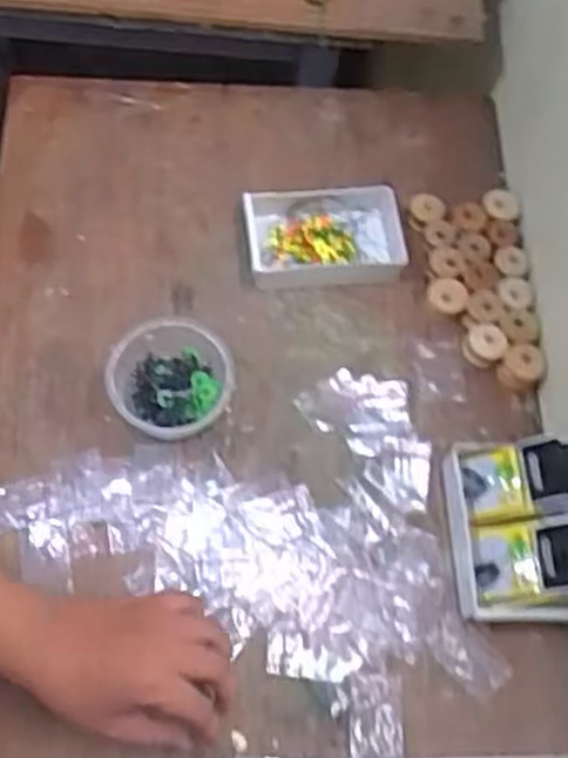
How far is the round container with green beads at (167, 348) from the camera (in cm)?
74.9
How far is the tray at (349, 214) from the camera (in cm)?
82.7
